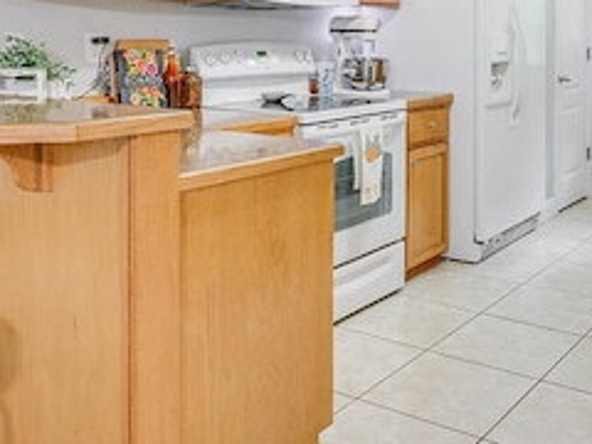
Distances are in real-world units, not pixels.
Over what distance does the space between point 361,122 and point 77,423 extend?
6.42 ft

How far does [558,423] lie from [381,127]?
1556mm

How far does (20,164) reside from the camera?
189 centimetres

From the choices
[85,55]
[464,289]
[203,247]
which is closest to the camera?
[203,247]

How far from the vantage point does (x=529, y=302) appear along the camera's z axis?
3641 millimetres

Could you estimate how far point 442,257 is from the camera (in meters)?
4.35

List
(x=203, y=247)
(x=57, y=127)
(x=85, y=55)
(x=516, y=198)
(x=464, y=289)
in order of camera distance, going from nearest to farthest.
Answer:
(x=57, y=127) → (x=203, y=247) → (x=85, y=55) → (x=464, y=289) → (x=516, y=198)

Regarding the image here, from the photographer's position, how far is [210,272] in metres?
1.94

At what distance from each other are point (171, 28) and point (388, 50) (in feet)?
4.63

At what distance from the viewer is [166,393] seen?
1856 millimetres

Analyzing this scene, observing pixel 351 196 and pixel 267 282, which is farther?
pixel 351 196

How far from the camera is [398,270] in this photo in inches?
151

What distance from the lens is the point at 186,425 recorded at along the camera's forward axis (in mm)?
1947

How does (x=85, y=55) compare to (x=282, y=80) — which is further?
(x=282, y=80)

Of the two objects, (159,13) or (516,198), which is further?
(516,198)

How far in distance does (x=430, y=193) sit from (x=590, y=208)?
1.92 meters

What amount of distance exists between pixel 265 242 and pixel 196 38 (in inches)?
70.4

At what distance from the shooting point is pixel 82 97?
3.12 meters

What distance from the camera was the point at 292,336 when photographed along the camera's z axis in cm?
221

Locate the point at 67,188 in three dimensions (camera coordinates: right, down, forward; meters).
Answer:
(-0.50, -0.08, 1.84)

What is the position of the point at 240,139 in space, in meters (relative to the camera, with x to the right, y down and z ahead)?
(-0.15, -0.24, 2.27)

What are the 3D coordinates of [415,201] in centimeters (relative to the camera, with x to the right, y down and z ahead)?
(61, -11, 399)

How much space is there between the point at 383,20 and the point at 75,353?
9.90 ft
